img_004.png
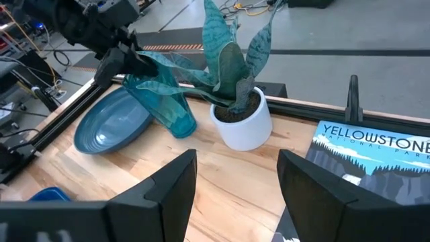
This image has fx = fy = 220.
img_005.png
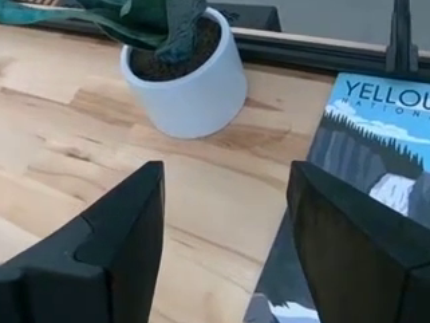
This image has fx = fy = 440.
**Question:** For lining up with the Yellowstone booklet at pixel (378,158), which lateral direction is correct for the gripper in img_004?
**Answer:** right

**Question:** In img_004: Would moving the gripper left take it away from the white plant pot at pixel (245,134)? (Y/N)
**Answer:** Y

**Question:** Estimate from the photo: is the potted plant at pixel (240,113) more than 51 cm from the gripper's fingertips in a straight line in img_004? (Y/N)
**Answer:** N

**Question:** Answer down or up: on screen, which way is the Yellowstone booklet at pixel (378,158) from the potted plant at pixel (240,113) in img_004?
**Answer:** down

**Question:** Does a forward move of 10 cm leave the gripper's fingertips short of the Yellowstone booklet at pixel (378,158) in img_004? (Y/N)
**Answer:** Y

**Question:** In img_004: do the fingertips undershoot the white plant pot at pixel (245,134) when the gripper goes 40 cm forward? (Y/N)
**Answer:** N

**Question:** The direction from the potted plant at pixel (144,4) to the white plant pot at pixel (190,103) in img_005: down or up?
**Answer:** down

